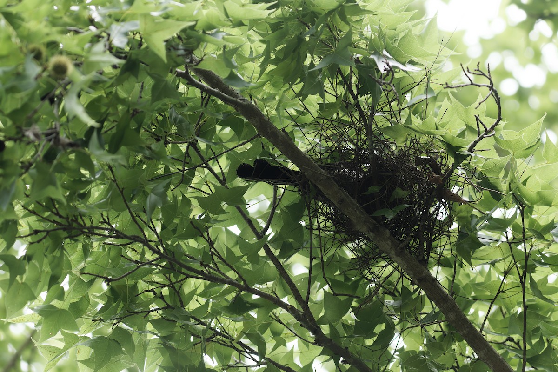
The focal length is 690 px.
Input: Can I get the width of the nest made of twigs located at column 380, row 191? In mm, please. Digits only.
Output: 278
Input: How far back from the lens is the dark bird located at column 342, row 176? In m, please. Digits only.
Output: 1.367
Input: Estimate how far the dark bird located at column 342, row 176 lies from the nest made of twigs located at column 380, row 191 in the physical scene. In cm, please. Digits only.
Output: 8.1
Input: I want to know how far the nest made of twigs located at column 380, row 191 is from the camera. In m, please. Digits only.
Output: 1.366
